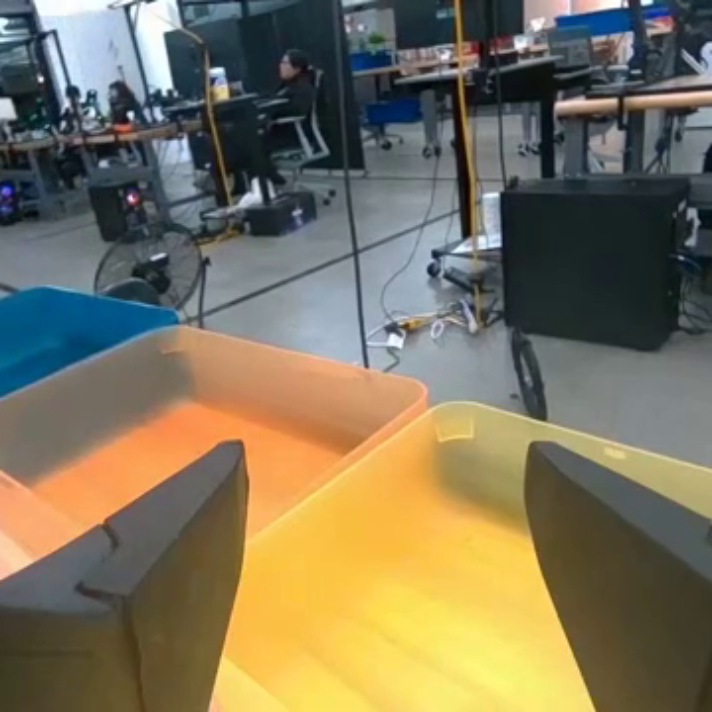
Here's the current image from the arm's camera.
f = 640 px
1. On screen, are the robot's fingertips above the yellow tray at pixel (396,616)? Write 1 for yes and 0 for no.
1
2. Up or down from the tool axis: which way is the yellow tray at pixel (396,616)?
down
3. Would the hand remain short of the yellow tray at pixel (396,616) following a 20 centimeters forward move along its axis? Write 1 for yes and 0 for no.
0
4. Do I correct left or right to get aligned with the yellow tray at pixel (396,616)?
right
